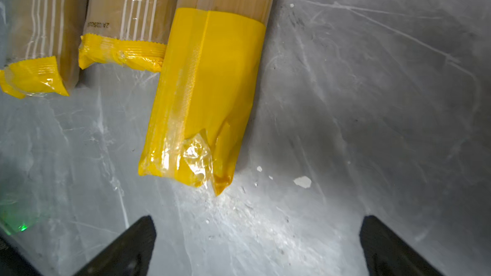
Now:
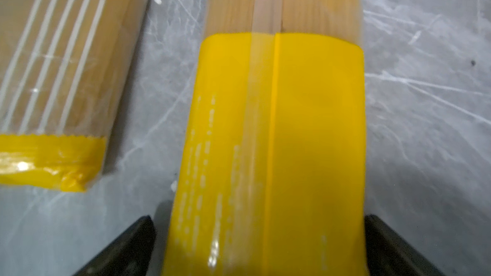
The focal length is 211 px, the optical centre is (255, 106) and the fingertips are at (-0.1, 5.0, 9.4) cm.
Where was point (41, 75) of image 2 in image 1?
[138, 10]
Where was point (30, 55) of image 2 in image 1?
[131, 0]
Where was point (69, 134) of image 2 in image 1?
[153, 41]
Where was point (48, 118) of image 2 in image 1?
[144, 33]
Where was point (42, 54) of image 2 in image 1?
out of view
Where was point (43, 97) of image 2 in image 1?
[140, 22]
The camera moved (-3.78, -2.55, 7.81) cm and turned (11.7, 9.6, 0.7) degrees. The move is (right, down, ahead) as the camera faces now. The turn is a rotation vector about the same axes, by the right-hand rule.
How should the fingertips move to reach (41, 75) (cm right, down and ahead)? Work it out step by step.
Same point in image 1: (138, 10)
Lens distortion: small
With the camera's turn undone = (138, 10) rotated by (-11.7, -9.6, -0.7) degrees = (96, 52)
Shift in x = 96 - 41 = 55 px
Pixels from centre = 96 - 255 = -159 px
Depth = (focal length × move right - pixels from centre × move ahead) / shift = (211 × (-3.78) - (-159) × 7.81) / 55 = (-797.58 - (-1241.79)) / 55 = 444.21 / 55 = 8.1 cm
Right of the camera ≈ -8.4 cm
Down from the camera ≈ -1.1 cm
From the fingertips = (right, down, depth) - fingertips = (-8.4, -1.1, 8.1) - (-0.1, 5.0, 9.4) = (-8.3, -6.1, -1.3) cm
Between the fingers? no
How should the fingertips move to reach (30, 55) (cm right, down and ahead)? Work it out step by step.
Same point in image 1: (131, 0)
Lens distortion: small
With the camera's turn undone = (131, 0) rotated by (-11.7, -9.6, -0.7) degrees = (90, 42)
Shift in x = 90 - 30 = 60 px
Pixels from centre = 90 - 255 = -165 px
Depth = (focal length × move right - pixels from centre × move ahead) / shift = (211 × (-3.78) - (-165) × 7.81) / 60 = (-797.58 - (-1288.65)) / 60 = 491.07 / 60 = 8.2 cm
Right of the camera = (x - centre x) × depth / focal length = (30 - 255) × 8.2 / 211 = -8.7 cm
Down from the camera = (y - centre y) × depth / focal length = (55 - 106) × 8.2 / 211 = -2.0 cm
From the fingertips = (right, down, depth) - fingertips = (-8.7, -2.0, 8.2) - (-0.1, 5.0, 9.4) = (-8.6, -7.0, -1.2) cm
Between the fingers? no
